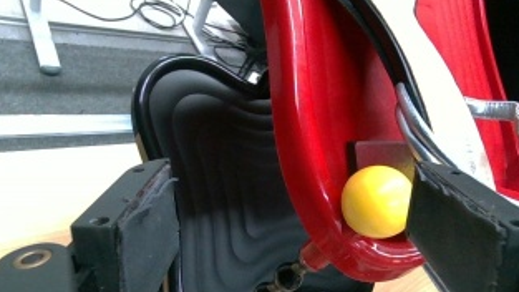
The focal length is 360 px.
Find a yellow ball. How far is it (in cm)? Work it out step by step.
Position in the image: (377, 193)
Endpoints: (376, 166), (376, 238)
Span in the image = 238 - 166 = 72 px
Real span ≈ 3.1 cm
Depth = focal length · real span / span in the image = 360 · 3.1 / 72 = 15.5 cm
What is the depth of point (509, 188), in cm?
30.4
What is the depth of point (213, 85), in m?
0.374
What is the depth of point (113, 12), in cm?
174.7
